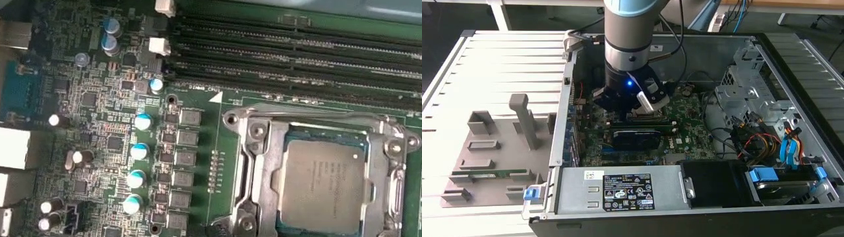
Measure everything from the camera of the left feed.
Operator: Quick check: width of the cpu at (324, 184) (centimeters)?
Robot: I'd estimate 4.2 cm.
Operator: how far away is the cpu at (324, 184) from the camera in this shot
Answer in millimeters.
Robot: 164 mm from the camera.
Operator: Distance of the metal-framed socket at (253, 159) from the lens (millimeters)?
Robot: Approximately 168 mm.
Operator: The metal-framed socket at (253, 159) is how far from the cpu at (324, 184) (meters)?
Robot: Straight line: 0.037 m.
